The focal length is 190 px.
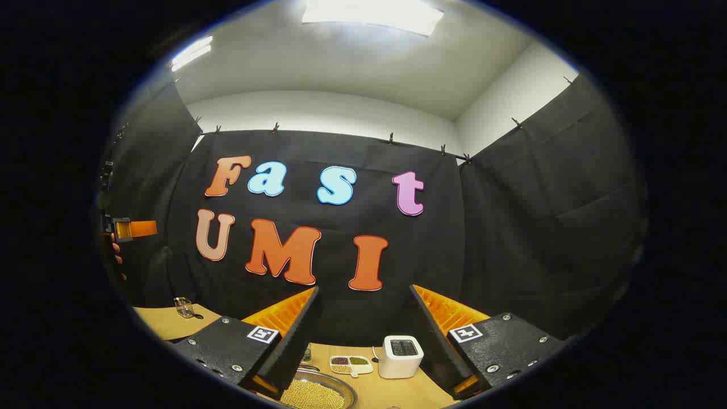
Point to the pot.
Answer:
(315,392)

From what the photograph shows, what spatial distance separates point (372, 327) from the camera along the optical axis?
723 millimetres

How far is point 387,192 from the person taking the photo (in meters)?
0.952

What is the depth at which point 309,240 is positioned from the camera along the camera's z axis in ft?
2.645

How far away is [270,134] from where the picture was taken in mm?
949

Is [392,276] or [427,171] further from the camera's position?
[427,171]

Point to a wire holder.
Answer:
(183,307)

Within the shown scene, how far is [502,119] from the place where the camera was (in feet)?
4.402

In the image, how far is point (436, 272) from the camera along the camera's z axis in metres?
0.832

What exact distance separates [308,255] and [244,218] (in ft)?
1.249

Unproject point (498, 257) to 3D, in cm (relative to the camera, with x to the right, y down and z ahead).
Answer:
(63.4, 26.1, 66.1)

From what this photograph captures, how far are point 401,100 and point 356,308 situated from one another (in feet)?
9.058

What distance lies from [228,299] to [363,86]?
2833 millimetres

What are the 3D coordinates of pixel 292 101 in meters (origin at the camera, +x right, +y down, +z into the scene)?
(-0.965, -1.639, 1.921)

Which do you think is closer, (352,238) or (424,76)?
(352,238)

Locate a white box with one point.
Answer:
(400,357)

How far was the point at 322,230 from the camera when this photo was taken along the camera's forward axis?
0.833m

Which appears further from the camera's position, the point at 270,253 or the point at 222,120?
the point at 222,120

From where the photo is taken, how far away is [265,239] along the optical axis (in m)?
0.759

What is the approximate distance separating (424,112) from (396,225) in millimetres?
2343
